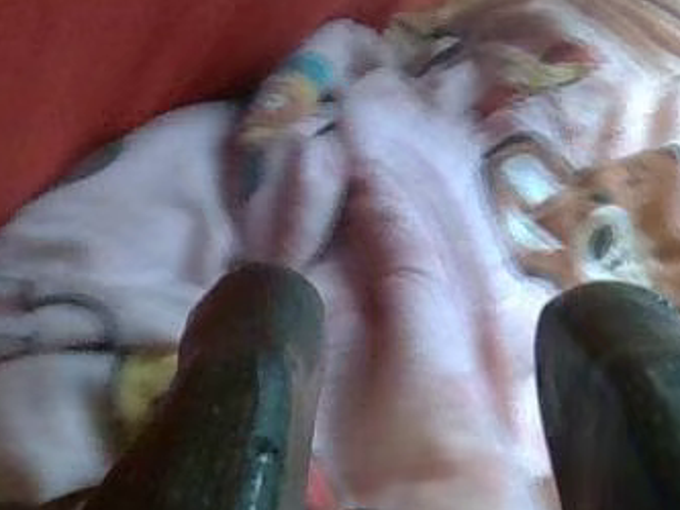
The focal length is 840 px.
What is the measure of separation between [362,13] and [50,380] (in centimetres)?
38.7

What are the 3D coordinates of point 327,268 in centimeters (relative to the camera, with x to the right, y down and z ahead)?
(-0.5, 0.5, 31.0)

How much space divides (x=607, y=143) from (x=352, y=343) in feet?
1.048

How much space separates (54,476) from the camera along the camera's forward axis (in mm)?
244

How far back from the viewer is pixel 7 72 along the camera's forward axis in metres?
0.202

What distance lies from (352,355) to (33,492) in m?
0.106

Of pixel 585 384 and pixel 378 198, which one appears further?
pixel 378 198

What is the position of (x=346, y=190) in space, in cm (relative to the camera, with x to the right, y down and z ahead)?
(0.2, -2.6, 33.9)

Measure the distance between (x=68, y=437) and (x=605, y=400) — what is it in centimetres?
20.7

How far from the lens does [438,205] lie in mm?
353

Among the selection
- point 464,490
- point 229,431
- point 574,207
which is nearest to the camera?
point 229,431

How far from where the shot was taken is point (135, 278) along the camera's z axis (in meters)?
0.285

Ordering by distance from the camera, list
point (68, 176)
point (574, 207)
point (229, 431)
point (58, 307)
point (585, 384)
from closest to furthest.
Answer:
point (229, 431), point (585, 384), point (58, 307), point (68, 176), point (574, 207)

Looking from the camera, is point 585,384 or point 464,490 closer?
point 585,384

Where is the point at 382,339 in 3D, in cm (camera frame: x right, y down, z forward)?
(1.4, 2.9, 27.4)

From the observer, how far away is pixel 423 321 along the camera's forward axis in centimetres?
28.0

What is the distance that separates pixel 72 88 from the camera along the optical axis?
0.254m

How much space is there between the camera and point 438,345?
0.274m

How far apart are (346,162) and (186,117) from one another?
7.8cm

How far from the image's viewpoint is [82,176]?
314 millimetres

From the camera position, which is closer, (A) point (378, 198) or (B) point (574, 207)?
(A) point (378, 198)

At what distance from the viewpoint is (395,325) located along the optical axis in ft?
0.906

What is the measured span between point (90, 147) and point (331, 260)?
4.07 inches
